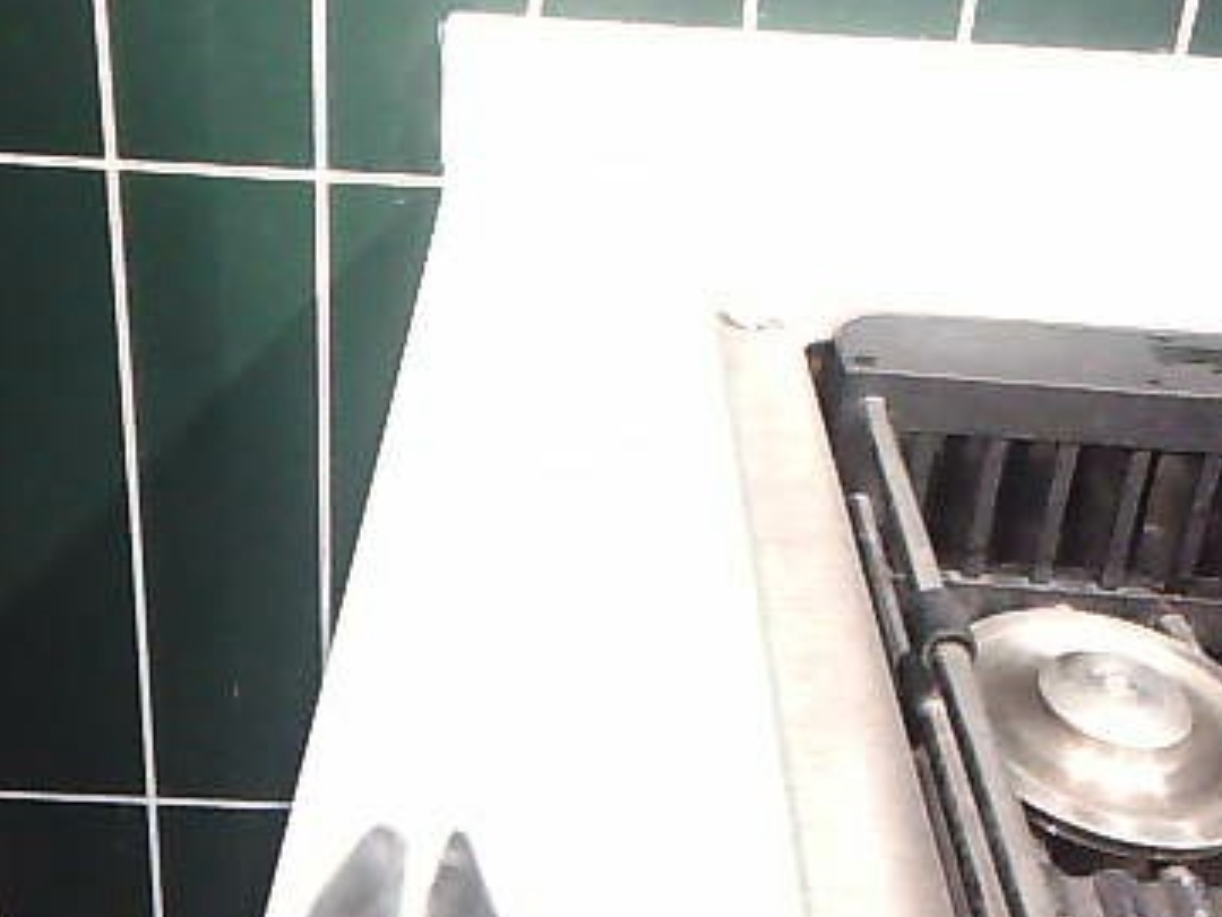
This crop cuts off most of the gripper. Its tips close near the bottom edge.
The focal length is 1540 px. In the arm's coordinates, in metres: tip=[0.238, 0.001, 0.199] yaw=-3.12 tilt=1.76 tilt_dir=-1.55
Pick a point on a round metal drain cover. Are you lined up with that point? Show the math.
Round metal drain cover: at (1125, 714)
Spot straight below the gripper: below the image
Offset right in the image ~ 0.150 m
Offset up in the image ~ 0.250 m
Image right, in the arm's axes = (cos(yaw), sin(yaw)) = (cos(-3.12), sin(-3.12)) = (-1.000, -0.022)
Image up, in the arm's axes = (-sin(yaw), cos(yaw)) = (0.022, -1.000)
Move = offset right * image right + offset up * image up = 0.150 * (-1.000, -0.022) + 0.250 * (0.022, -1.000) = (-0.144, -0.253) m
Goal = tip + move = (0.238, 0.001) + (-0.144, -0.253) = (0.094, -0.252) m
Distance to move = sqrt((-0.144)**2 + (-0.253)**2) = 0.291 m
Lined up (within 0.02 m)? 0.291 >= 0.02, so no
